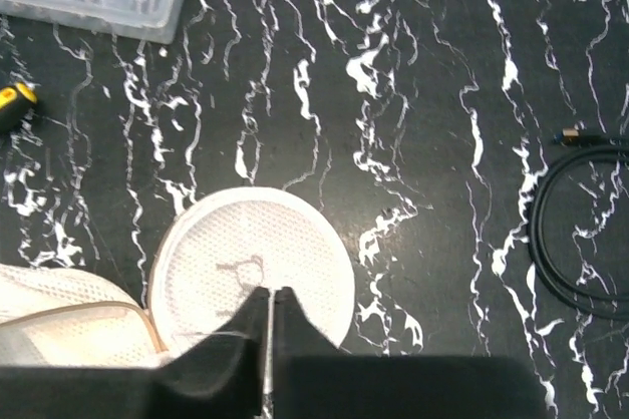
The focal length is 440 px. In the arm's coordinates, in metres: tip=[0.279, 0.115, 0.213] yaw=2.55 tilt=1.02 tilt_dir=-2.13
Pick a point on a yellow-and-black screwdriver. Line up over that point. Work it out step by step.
Yellow-and-black screwdriver: pixel (0, 114)
Spot straight below the gripper: (292, 302)
Offset right in the image ≈ -0.232 m
Offset up in the image ≈ 0.152 m
Image right, in the arm's axes = (cos(yaw), sin(yaw)) = (cos(2.55), sin(2.55)) = (-0.830, 0.558)
Image up, in the arm's axes = (-sin(yaw), cos(yaw)) = (-0.558, -0.830)
Move = offset right × image right + offset up × image up = -0.232 × (-0.830, 0.558) + 0.152 × (-0.558, -0.830) = (0.108, -0.256) m
New position = tip + move = (0.279, 0.115) + (0.108, -0.256) = (0.387, -0.141) m
Length of the move = √(0.108² + (-0.256)²) = 0.278 m
Already lined up (within 0.02 m)? 0.278 ≥ 0.02, so no
